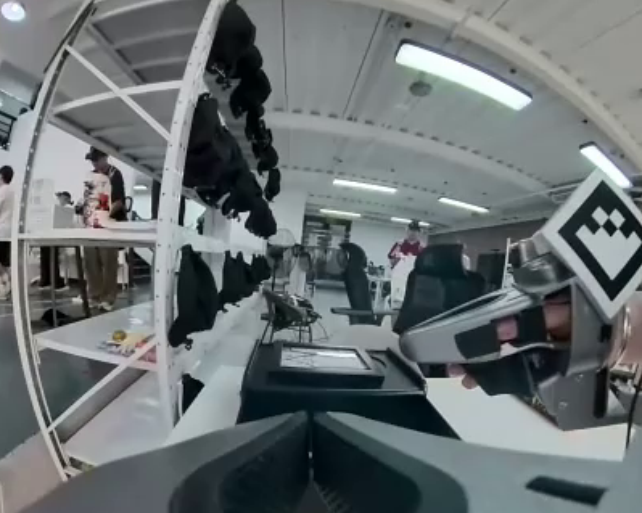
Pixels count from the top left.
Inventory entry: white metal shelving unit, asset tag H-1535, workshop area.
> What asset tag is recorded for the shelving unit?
The shelving unit's asset tag is H-1535.
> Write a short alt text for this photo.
Gripper view of a workshop with shelving
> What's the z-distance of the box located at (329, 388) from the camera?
Roughly 27.0 centimetres.
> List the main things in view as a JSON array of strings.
["white metal shelf", "hanging black items", "black office chair", "black box-like object", "framed item", "hand-held gripper device", "black and white marker", "ceiling lights", "fan", "people"]
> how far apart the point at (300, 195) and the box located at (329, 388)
It's about 504.3 centimetres.
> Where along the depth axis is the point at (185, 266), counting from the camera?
Its depth is about 54.1 centimetres.
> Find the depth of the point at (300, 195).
508.0 centimetres from the camera.
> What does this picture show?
A wide-angle view of a bright indoor workspace, with a white metal shelf hung with black items on the left, a framed item on a black box-like object in the middle, and a hand in a gripper device with a black and white marker on the right.
